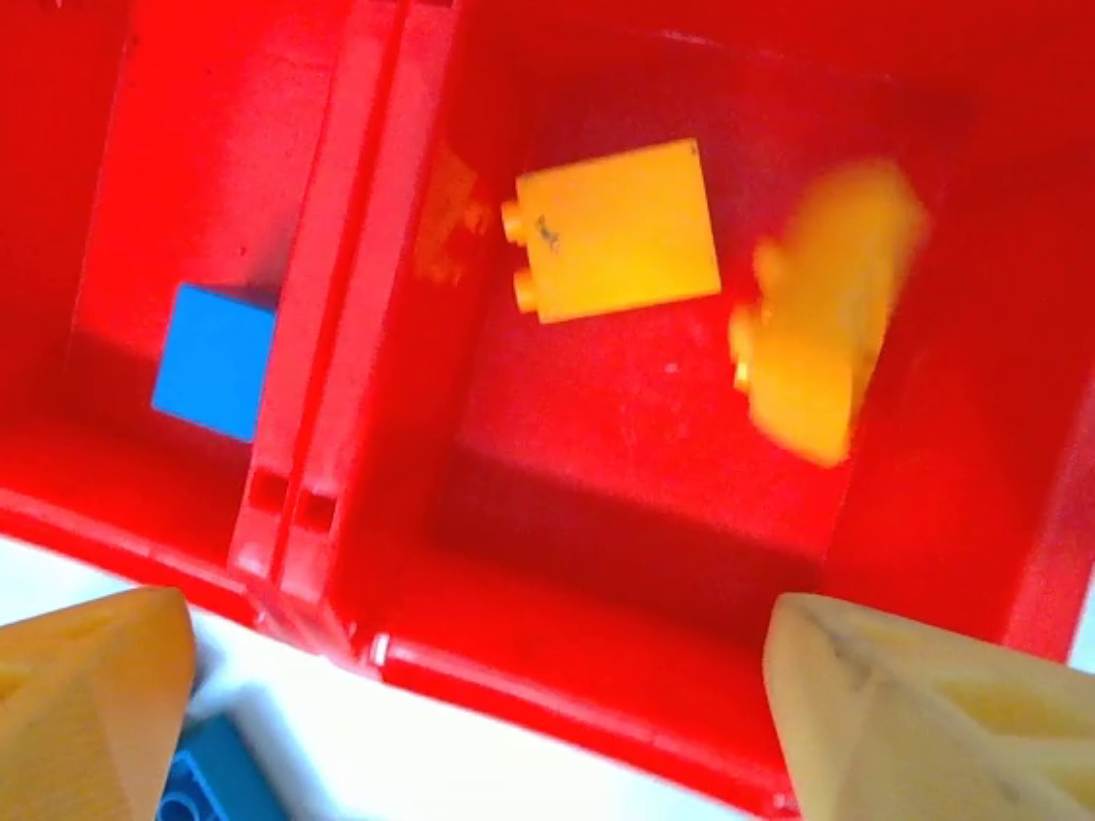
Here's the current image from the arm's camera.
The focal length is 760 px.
To push the yellow-orange lego near <615, 229> toward the blue lego near <214, 364>, should I put my hand on the left or right side of the yellow-orange lego near <615, 229>, as seen from the camera? Return JSON.
Answer:
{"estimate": "right"}
Counting objects from the left edge of the photo, would the blue lego near <214, 364> be counted before the yellow-orange lego near <615, 229>? Return JSON.
Answer:
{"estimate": "yes"}
